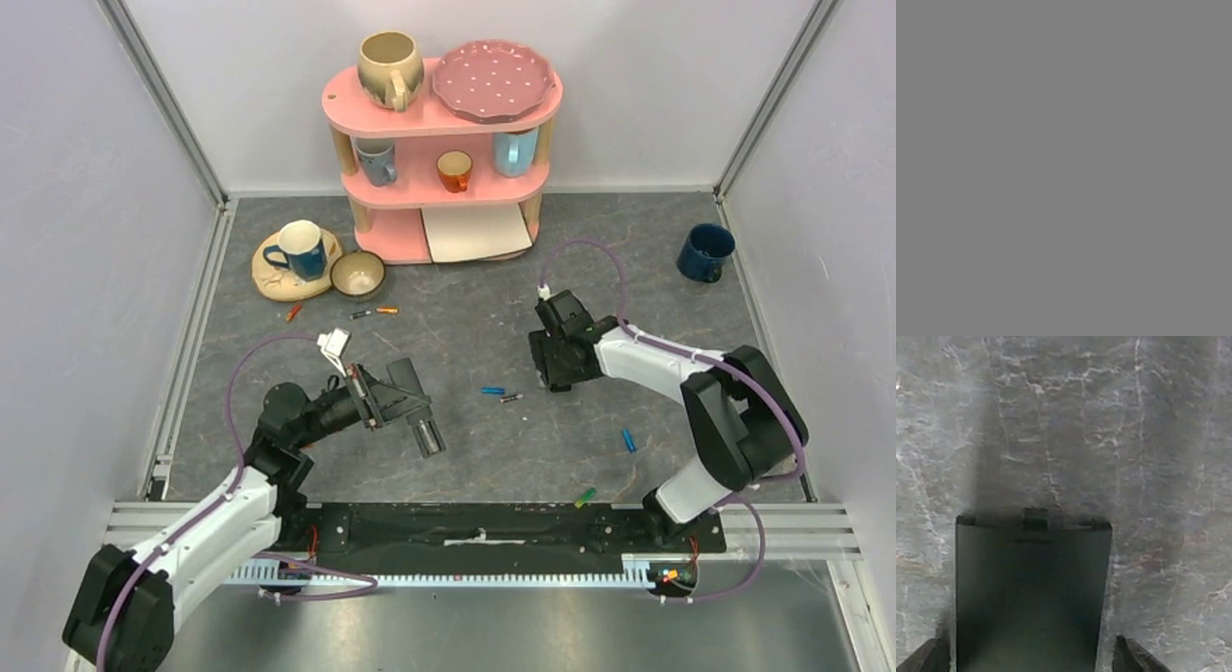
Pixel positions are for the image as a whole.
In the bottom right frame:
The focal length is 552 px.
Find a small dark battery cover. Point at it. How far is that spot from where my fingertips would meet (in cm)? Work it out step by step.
Where the fingertips would meet: pixel (1028, 650), depth ≈ 14.9 cm
Small dark battery cover: pixel (1033, 613), depth ≈ 14.0 cm
Ahead = object depth − fingertip depth = 14.0 − 14.9 = -0.9 cm
Right of the fingertips ≈ 0.1 cm
Down from the fingertips ≈ -1.0 cm
Distance = √(ahead² + right² + down²) = √((-0.9)² + 0.1² + (-1.0)²) = 1.3 cm
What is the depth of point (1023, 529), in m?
0.133
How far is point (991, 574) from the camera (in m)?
0.136
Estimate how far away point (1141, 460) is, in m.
0.131
